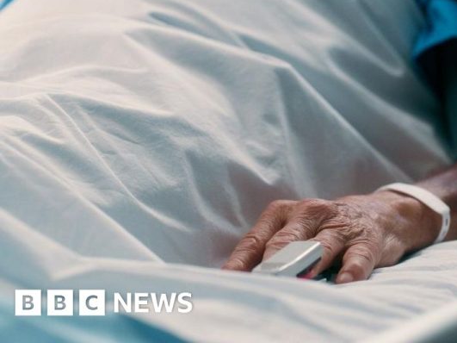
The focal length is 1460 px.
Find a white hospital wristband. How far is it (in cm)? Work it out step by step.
Location: (426, 202)
Edge pixels: (394, 183), (449, 222)
Span in pixels = sqrt((449 - 394)**2 + (222 - 183)**2) = 67 px
Physical span ~ 5.7 cm
Depth = focal length * physical span / span in pixels = 1460 * 5.7 / 67 = 124.2 cm
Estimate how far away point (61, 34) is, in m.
1.182
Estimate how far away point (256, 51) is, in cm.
125.5
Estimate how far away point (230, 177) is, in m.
1.128
